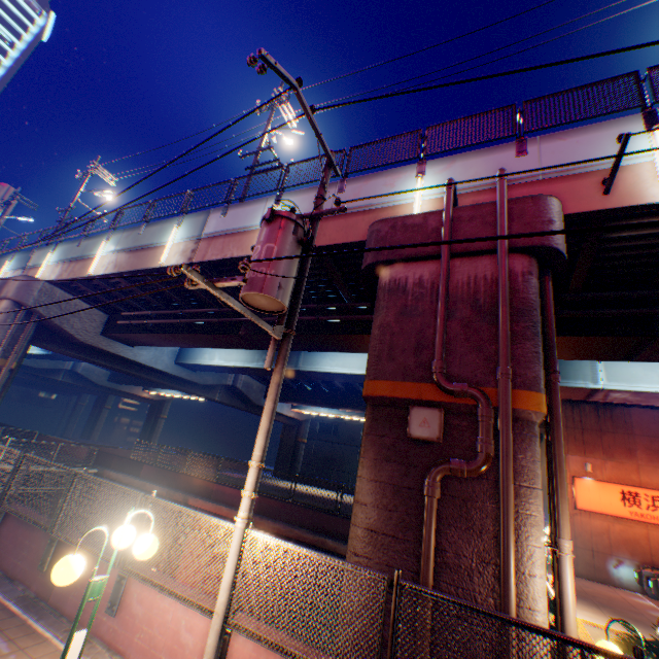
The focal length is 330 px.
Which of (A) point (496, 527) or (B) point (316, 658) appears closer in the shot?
(B) point (316, 658)

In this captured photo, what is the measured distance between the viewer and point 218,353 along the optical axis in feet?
73.6

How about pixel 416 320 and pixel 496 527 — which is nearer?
pixel 496 527

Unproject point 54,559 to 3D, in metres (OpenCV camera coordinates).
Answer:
(-5.46, 4.56, 6.54)

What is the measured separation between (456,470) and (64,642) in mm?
6865

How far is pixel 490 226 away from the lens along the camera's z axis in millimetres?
7027

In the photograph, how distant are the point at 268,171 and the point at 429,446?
1130 cm

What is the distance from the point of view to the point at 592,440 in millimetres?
18469

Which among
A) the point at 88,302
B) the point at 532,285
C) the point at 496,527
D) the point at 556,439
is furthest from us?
the point at 88,302

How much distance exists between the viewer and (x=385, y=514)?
5.79 meters

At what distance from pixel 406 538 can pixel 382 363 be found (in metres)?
3.10

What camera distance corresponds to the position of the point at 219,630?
14.7ft

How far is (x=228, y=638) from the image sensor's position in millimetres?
4551

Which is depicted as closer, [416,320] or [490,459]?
[490,459]

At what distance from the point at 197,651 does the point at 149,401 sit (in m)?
54.2

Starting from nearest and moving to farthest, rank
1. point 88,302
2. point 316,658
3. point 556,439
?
point 316,658 < point 556,439 < point 88,302

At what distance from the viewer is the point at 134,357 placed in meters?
21.2

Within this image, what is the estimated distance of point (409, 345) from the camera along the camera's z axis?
680 cm

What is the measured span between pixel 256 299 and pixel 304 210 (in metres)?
6.54

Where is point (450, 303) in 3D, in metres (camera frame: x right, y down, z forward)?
(2.49, -0.54, 6.79)

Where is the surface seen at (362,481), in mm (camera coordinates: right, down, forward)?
(630, 2857, 6199)

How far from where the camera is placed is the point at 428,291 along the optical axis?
23.3 feet

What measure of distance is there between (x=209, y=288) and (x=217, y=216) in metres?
9.83
